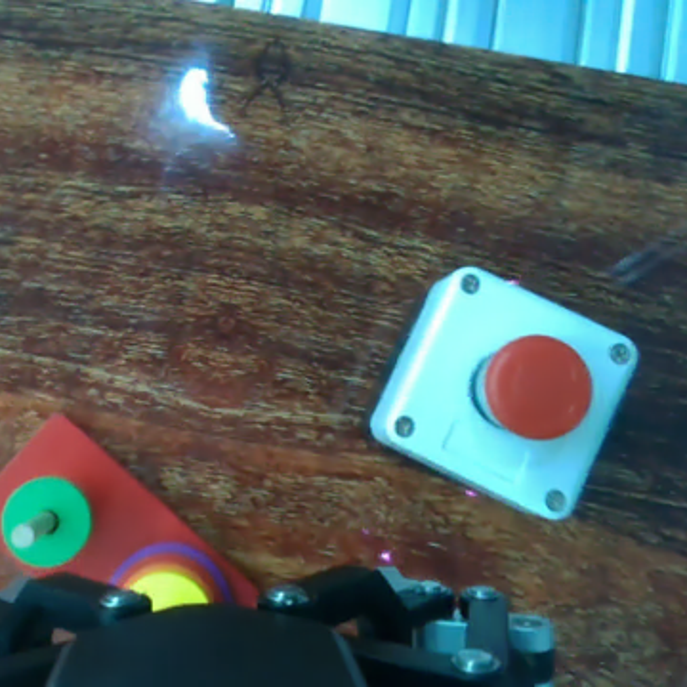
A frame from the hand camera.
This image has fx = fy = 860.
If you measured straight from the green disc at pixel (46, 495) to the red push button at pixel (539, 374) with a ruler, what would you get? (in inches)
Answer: 7.1
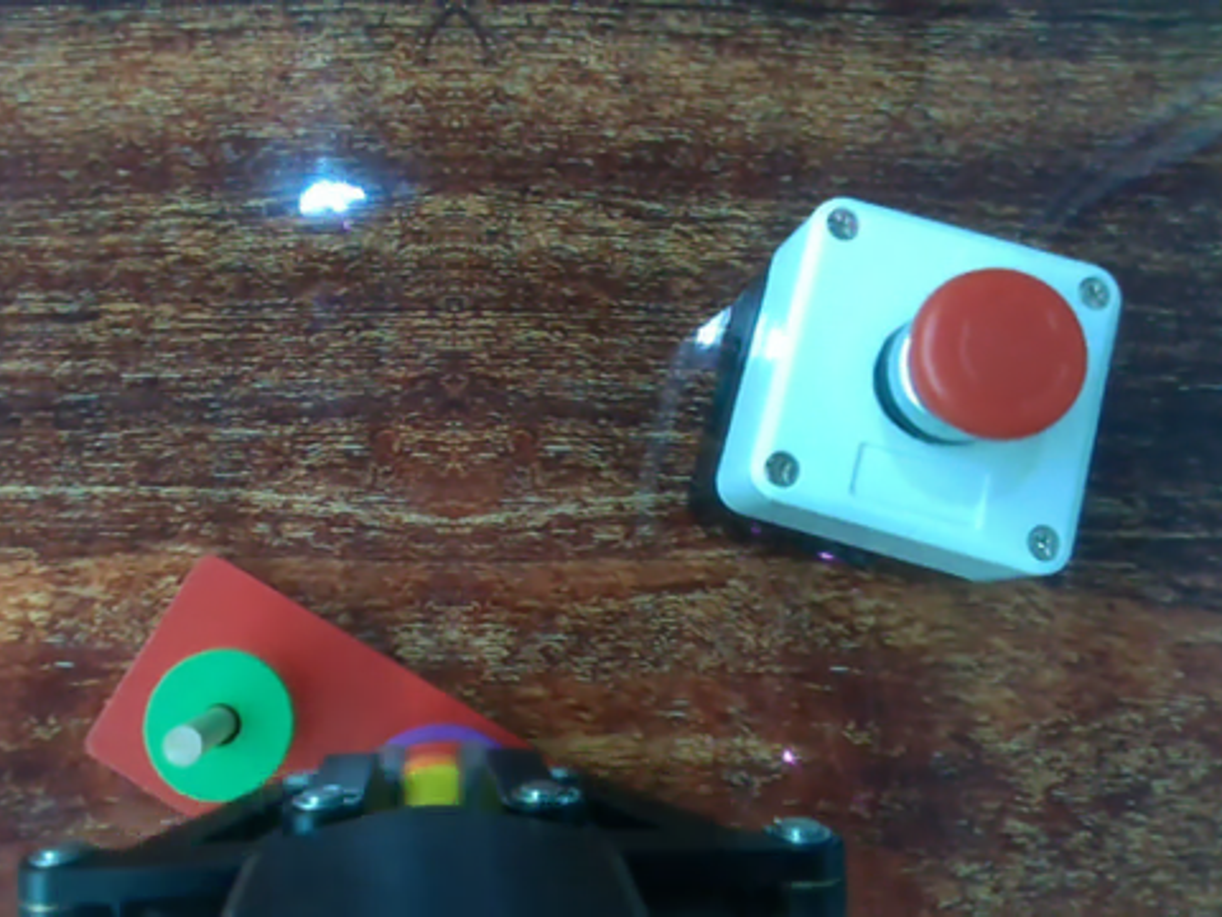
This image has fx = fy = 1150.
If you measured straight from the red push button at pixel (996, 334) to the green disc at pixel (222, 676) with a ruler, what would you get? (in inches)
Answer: 6.8
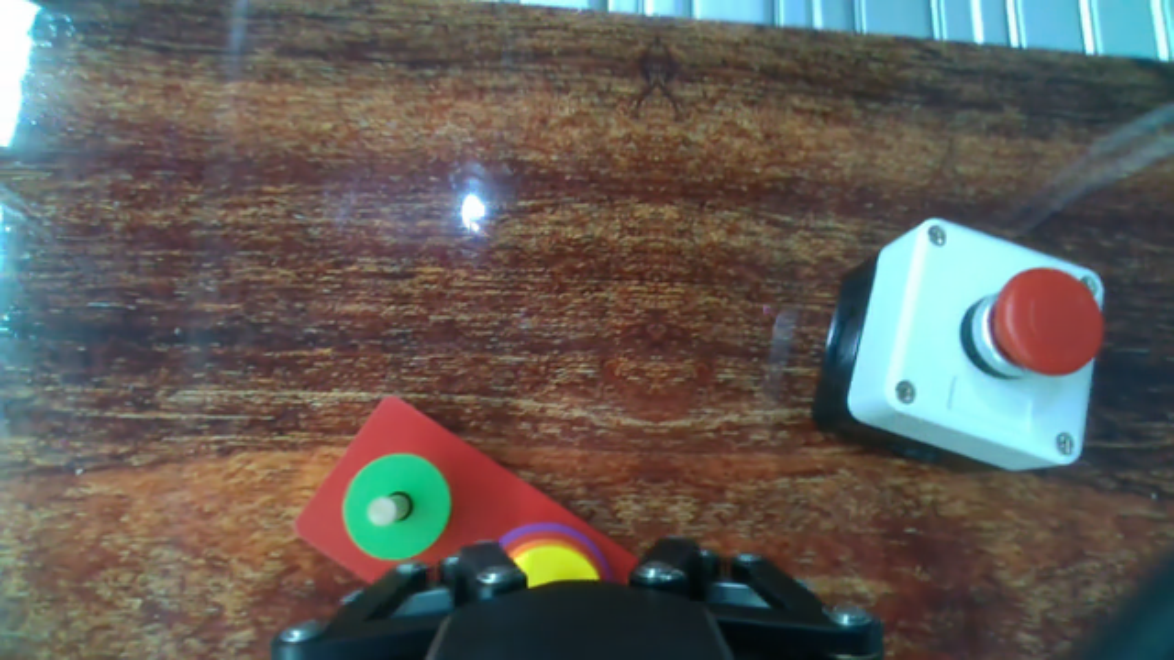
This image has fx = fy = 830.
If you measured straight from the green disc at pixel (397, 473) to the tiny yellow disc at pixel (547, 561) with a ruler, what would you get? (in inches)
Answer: 2.2
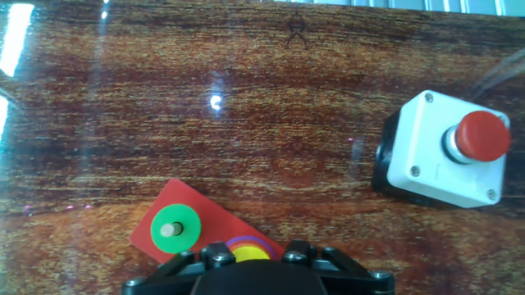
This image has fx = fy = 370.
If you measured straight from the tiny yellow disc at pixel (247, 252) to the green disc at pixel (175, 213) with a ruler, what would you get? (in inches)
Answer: 2.2
